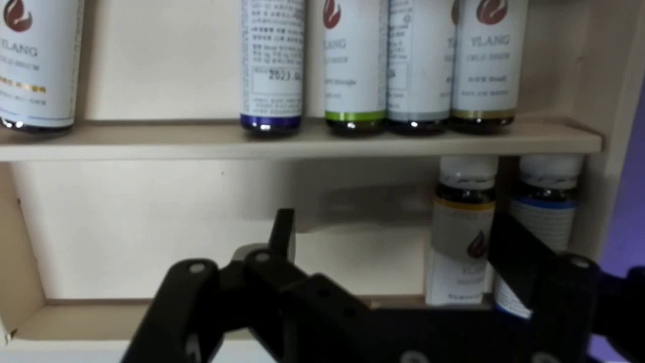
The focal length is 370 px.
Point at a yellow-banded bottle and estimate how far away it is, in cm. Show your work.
Position in the image: (460, 267)
Opposite edges: (431, 227), (489, 234)
Size in pixels = √((489 − 431)² + (234 − 227)²) = 58 px
Actual size ≈ 2.3 cm
Depth = focal length × actual size ÷ size in pixels = 370 × 2.3 ÷ 58 = 14.7 cm
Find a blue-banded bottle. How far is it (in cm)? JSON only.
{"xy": [549, 217], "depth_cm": 14.6}
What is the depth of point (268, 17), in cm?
12.5
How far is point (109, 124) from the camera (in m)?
0.158
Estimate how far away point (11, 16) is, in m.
0.124
